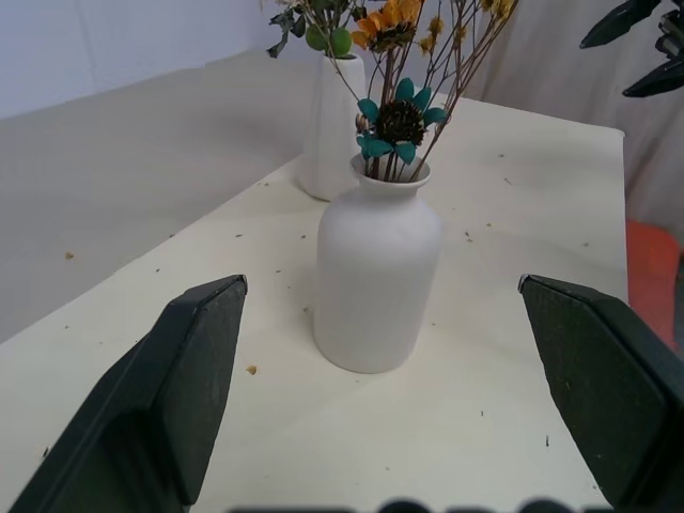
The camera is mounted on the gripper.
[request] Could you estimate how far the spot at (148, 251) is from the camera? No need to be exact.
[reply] 38 centimeters
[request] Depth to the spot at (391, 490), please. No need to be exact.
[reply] 23 centimeters
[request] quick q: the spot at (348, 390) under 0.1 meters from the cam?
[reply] No
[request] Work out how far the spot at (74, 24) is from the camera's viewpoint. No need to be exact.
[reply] 62 centimeters
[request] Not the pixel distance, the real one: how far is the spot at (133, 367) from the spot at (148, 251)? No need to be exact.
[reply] 35 centimeters
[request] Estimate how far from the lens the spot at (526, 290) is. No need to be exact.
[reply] 10 centimeters
